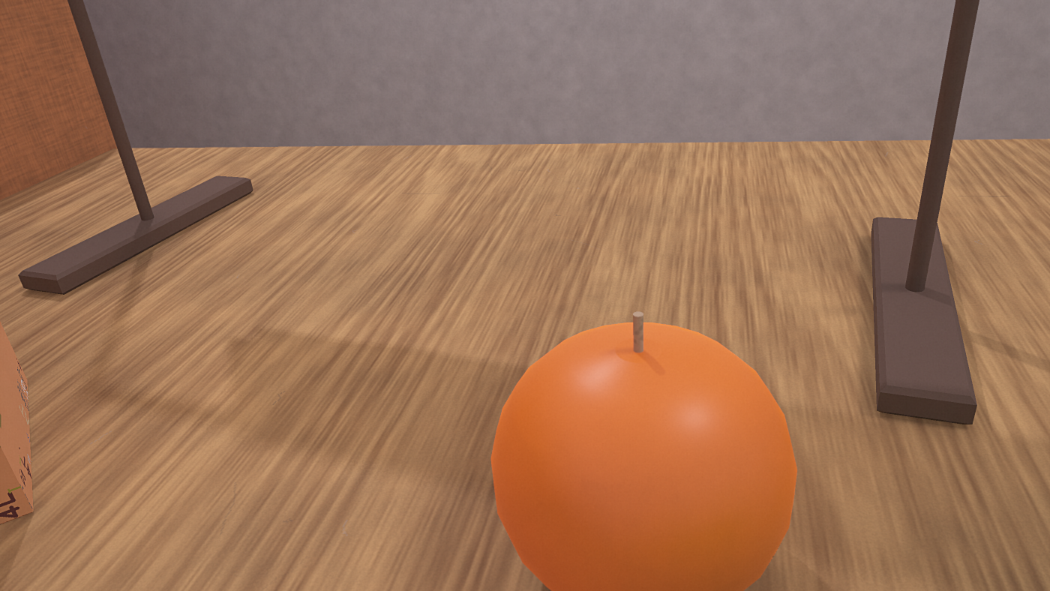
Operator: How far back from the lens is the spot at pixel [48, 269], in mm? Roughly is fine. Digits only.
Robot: 417
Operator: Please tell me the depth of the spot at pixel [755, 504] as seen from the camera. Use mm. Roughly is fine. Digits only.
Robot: 171
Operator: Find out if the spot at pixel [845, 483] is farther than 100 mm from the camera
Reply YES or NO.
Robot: YES
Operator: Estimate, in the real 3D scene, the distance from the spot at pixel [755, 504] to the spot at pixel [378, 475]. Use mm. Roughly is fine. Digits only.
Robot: 139
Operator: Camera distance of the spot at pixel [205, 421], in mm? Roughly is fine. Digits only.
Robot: 300
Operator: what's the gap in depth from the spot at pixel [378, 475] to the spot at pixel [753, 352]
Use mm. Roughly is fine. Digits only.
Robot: 49
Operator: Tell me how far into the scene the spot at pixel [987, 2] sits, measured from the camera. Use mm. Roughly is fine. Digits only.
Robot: 2116
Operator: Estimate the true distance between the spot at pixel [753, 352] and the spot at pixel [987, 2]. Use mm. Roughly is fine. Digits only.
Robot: 2318
